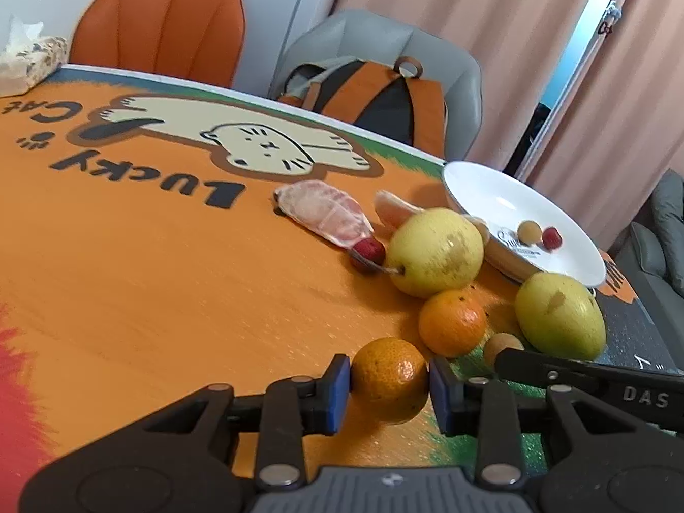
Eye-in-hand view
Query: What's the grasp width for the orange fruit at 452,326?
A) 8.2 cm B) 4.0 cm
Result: B)
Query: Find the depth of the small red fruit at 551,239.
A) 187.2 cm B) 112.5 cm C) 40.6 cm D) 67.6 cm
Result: C)
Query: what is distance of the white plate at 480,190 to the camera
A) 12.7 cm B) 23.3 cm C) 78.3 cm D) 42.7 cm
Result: D)
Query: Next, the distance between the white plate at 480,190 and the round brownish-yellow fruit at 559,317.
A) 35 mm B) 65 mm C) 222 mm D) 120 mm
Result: C)
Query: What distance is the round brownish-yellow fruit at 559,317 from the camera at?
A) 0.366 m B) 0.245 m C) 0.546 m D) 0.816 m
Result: B)
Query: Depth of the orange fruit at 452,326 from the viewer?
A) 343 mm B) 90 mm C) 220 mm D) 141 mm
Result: C)
